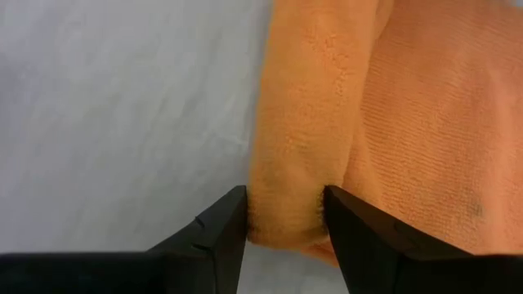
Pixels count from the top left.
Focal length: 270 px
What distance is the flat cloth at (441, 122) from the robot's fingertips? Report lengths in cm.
8.5
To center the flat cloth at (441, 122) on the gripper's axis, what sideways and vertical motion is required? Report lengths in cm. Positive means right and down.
(7.7, -2.2)
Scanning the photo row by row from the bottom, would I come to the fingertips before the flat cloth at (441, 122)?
yes
